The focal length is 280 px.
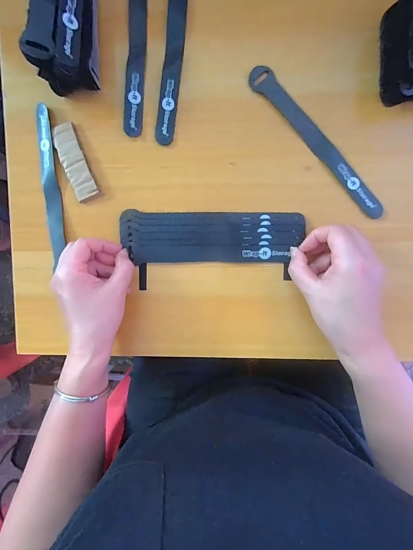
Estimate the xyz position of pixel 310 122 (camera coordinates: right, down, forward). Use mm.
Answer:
(111, -162, 301)

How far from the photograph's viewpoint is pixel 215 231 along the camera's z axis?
12.18 inches

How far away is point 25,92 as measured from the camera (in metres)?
0.328

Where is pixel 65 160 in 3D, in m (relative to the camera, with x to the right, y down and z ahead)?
(-0.159, -0.129, 0.319)

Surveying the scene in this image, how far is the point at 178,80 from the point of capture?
0.313 metres

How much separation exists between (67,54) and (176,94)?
109mm

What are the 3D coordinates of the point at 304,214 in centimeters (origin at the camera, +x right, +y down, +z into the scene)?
(10.5, -6.6, 30.5)

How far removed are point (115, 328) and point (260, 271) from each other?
0.162m

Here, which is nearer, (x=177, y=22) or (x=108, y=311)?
(x=108, y=311)

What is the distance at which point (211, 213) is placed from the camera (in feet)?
1.006

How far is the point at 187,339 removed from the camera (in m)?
0.313

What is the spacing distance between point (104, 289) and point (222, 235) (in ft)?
0.439

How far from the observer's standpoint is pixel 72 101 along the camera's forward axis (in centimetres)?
32.6

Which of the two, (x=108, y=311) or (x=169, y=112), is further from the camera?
(x=169, y=112)

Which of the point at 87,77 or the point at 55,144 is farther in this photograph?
the point at 55,144

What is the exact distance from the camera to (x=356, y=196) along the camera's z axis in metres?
0.299

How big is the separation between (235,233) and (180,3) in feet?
0.863

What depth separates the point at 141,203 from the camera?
31.2 centimetres

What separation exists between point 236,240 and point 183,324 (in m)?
0.110

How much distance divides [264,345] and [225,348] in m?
0.043

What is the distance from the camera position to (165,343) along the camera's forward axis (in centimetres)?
31.7
